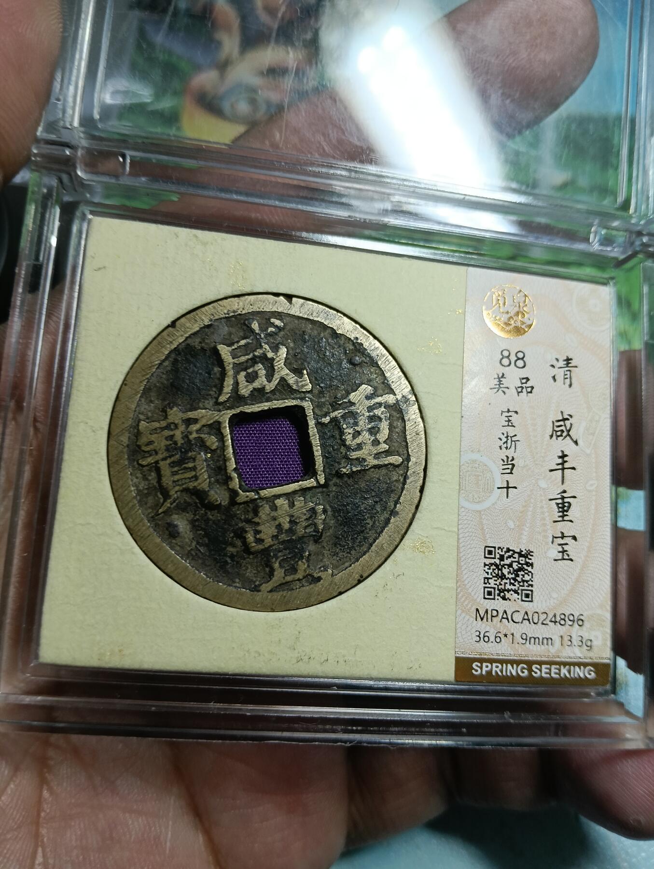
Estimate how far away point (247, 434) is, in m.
0.078
